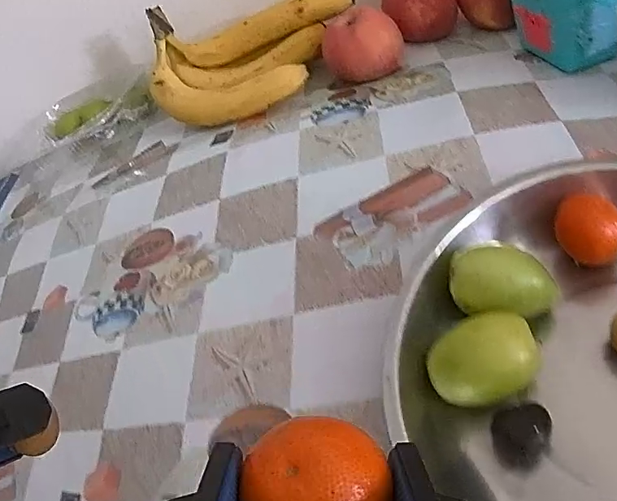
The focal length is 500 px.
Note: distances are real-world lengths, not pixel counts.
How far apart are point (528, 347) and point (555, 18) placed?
275 mm

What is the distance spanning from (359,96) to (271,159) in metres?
0.097

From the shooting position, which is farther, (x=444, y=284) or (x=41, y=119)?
(x=41, y=119)

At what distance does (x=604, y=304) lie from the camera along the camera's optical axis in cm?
22.3

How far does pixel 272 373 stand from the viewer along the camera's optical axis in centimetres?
27.1

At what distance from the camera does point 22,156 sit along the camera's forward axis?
2.183ft

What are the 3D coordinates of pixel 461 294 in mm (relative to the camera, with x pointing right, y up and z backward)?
(72, -20, -228)

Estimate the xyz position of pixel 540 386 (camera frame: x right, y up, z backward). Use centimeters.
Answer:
(11.0, -6.1, -21.0)

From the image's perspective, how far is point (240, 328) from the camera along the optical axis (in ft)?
0.984

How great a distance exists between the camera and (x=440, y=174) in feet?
1.059

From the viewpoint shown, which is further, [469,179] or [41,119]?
[41,119]

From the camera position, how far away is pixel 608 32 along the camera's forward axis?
32.5 centimetres

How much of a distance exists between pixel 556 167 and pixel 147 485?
0.291m

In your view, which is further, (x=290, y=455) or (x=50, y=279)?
(x=50, y=279)

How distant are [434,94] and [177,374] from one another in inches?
11.34

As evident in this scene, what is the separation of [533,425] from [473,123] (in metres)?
0.233

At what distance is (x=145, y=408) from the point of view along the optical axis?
287mm

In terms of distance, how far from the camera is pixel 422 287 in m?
0.236

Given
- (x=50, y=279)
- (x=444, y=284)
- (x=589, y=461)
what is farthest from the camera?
(x=50, y=279)

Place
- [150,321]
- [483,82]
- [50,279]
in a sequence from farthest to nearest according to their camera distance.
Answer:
[50,279] → [483,82] → [150,321]

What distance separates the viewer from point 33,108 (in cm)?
61.3

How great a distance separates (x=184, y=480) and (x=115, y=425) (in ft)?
0.235

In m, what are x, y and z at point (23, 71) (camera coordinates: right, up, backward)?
(-0.383, 0.260, -0.572)
